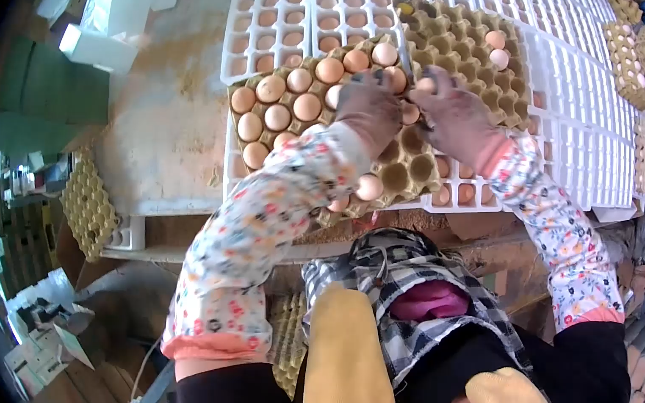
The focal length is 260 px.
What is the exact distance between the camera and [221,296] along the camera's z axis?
0.185 m

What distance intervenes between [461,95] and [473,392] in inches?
12.29

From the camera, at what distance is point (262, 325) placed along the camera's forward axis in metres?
0.194

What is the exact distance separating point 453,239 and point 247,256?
541mm

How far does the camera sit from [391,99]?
29.1 centimetres

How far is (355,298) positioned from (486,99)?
1.403 feet

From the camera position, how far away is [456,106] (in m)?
0.258

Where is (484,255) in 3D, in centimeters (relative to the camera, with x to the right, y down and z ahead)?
(98.9, 34.0, 135.5)

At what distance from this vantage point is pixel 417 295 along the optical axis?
0.256 meters

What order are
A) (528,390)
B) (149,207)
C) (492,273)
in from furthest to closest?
1. (492,273)
2. (149,207)
3. (528,390)

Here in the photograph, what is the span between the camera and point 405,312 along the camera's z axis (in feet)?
0.794

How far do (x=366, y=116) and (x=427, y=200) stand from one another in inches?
10.39

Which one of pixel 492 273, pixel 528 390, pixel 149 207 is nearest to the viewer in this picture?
pixel 528 390

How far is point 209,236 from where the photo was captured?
21.5 cm

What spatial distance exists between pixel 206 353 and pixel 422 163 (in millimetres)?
391

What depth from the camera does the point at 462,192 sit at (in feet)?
1.548

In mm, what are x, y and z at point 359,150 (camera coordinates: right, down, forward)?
(38, -54, 268)

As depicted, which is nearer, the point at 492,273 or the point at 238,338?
the point at 238,338

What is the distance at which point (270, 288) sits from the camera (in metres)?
1.289

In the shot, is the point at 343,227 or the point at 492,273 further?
the point at 492,273

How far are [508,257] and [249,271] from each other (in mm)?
1762

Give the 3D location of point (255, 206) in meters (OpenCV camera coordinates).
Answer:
(-0.059, 0.004, 0.224)
